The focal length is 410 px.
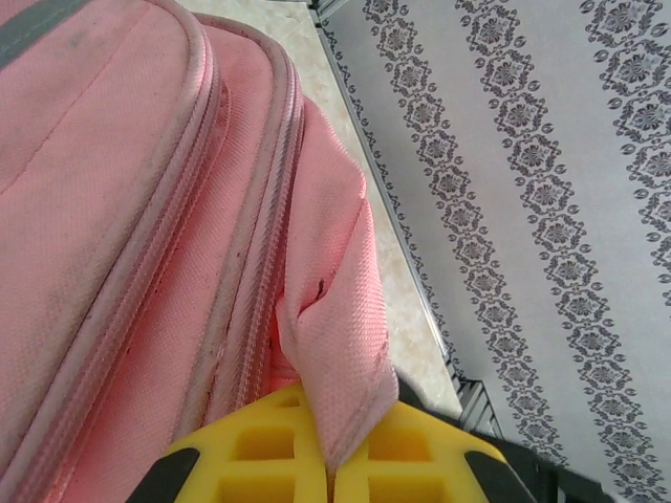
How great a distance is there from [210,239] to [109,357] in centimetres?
3.4

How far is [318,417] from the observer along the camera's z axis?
0.220 ft

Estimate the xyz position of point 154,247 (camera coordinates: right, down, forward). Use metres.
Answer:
(-0.041, -0.001, 0.096)

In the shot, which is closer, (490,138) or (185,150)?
(185,150)

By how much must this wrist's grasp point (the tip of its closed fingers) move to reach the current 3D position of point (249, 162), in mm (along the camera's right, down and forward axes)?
(-24, -58, 15)

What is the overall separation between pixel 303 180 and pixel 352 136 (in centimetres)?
57.2

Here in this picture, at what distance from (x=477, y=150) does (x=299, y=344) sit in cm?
63.1

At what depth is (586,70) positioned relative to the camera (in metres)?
0.516

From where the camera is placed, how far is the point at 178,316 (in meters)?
0.096

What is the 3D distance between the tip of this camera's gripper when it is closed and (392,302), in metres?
0.545

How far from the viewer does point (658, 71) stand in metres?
0.475

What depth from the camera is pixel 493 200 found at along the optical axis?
647mm

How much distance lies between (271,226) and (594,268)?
635 mm

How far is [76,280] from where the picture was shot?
8.9 cm

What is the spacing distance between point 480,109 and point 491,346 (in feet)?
1.340

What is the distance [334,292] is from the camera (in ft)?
0.249

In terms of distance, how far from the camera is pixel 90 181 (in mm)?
104

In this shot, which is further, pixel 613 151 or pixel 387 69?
pixel 387 69

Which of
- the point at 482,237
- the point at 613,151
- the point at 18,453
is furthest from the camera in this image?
the point at 482,237

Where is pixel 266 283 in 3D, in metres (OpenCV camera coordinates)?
(-0.015, 0.007, 0.095)

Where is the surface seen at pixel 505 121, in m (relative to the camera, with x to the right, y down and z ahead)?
(0.254, -0.190, 0.595)

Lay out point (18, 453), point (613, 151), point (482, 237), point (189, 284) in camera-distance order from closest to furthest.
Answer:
point (18, 453) < point (189, 284) < point (613, 151) < point (482, 237)

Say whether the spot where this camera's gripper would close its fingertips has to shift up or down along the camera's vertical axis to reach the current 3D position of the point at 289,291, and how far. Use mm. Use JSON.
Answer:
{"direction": "up", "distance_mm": 27}

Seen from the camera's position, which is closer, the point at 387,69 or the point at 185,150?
the point at 185,150

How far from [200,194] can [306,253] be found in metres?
0.041

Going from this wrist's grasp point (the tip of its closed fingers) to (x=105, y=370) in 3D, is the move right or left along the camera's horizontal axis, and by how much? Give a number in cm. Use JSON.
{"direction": "left", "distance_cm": 4.9}

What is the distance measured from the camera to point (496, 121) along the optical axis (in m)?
0.603
